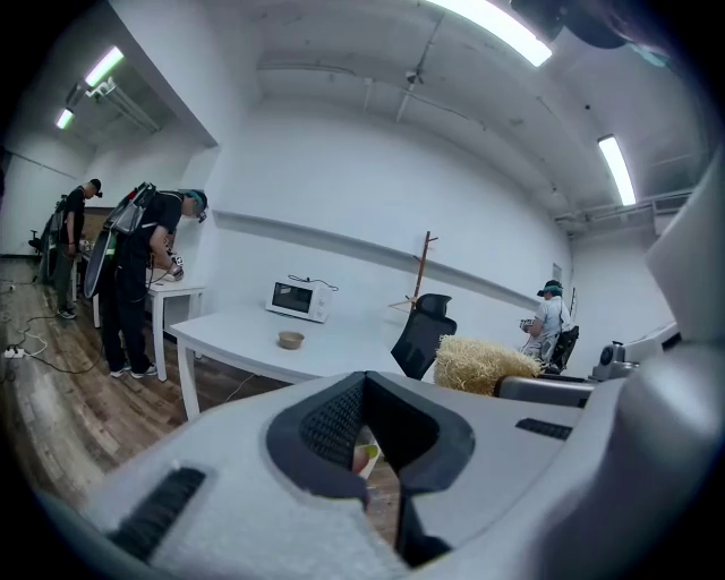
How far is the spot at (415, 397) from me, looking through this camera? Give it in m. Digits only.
0.07
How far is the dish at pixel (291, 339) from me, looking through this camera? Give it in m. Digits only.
0.67
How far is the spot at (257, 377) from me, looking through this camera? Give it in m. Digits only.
1.34
